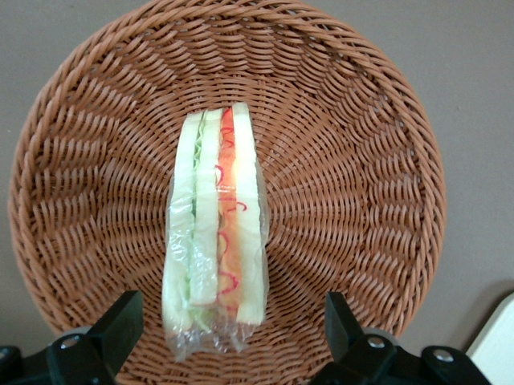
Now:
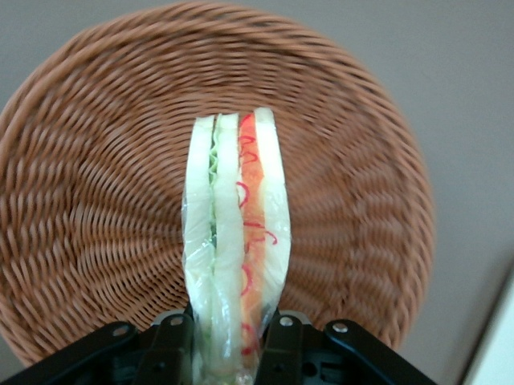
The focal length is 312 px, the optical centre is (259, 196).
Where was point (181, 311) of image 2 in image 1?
on the gripper
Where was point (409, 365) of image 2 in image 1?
on the gripper
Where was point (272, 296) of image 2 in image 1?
moved
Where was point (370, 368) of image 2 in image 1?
on the gripper
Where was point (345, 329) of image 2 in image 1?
on the gripper
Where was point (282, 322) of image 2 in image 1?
on the gripper
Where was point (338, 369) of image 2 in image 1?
on the gripper
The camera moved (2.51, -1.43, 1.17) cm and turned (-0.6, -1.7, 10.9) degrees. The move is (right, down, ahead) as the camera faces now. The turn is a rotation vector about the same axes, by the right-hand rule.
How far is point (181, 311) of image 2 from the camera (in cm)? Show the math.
In image 1: it moves with the camera, so can't triangulate
Depth by eye ≈ 12.7 cm
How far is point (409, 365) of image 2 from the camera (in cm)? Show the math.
In image 1: it moves with the camera, so can't triangulate
Depth by eye ≈ 9.3 cm
